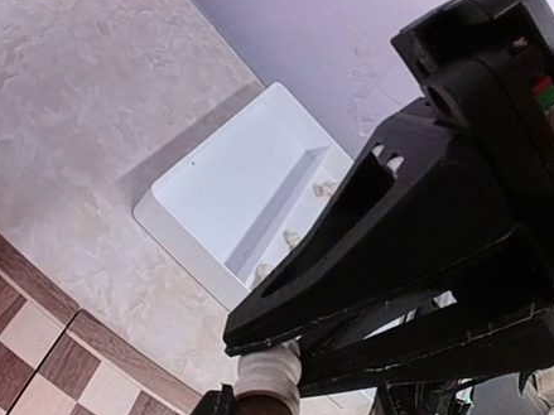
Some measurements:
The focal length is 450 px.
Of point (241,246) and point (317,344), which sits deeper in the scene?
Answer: point (241,246)
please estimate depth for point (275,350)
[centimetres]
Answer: 10.6 centimetres
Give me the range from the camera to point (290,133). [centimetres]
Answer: 54.0 centimetres
